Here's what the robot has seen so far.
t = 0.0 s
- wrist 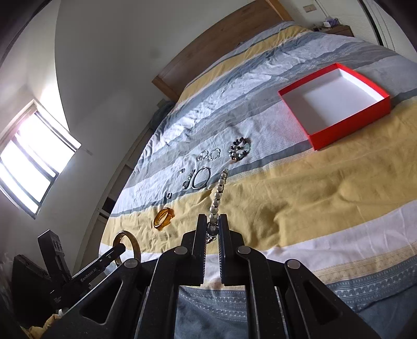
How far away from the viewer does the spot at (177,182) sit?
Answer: 52.3cm
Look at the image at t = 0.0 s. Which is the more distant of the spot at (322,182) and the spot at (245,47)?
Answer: the spot at (245,47)
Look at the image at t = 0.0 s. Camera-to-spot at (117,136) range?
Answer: 166.0cm
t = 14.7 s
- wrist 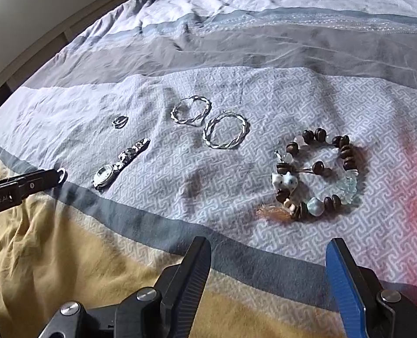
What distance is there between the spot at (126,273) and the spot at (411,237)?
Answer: 18.3cm
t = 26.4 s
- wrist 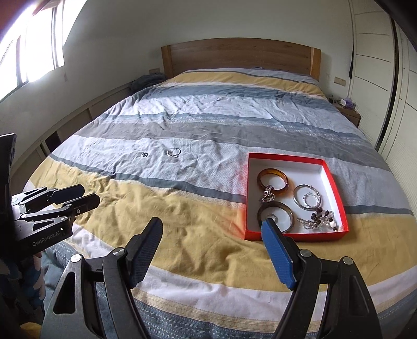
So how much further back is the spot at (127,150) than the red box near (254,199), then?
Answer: 17.4cm
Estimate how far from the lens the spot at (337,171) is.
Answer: 35.1cm
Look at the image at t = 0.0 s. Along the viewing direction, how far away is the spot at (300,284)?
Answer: 5.0cm
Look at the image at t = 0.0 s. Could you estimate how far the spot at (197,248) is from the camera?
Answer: 8.3cm
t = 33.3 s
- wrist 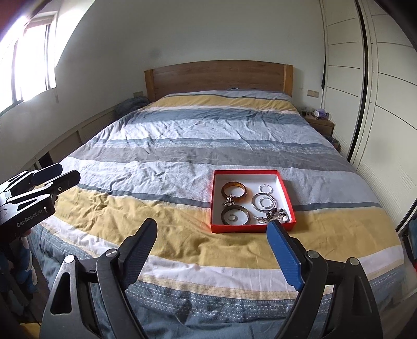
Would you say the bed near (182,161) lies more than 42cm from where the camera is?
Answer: yep
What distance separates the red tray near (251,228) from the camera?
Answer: 34.3cm
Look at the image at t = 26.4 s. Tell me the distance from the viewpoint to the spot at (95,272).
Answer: 5.2cm
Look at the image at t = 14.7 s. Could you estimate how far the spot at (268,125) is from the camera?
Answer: 21.6cm
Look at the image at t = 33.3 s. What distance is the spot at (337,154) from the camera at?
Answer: 63.8cm
